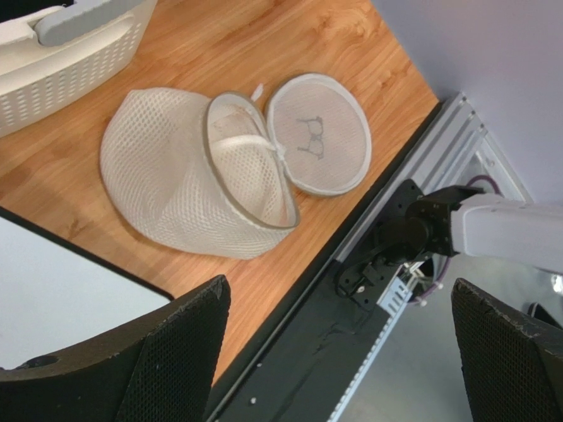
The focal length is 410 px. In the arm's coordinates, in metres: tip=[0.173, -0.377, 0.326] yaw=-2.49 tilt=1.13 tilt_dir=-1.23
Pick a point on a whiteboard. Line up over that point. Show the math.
Whiteboard: at (25, 298)
Where the gripper would land: (174, 291)
Error right in the image ~ -0.112 m
Error up in the image ~ -0.007 m
Image right, in the arm's axes = (cos(yaw), sin(yaw)) = (cos(-2.49), sin(-2.49)) = (-0.795, -0.606)
Image up, in the arm's axes = (-sin(yaw), cos(yaw)) = (0.606, -0.795)
Move = error right * image right + error up * image up = -0.112 * (-0.795, -0.606) + (-0.007) * (0.606, -0.795) = (0.085, 0.073) m
New position = tip + move = (0.173, -0.377) + (0.085, 0.073) = (0.258, -0.304) m
Length of the move = sqrt(0.085**2 + 0.073**2) = 0.112 m
Lined up already (within 0.02 m)? 0.112 >= 0.02, so no
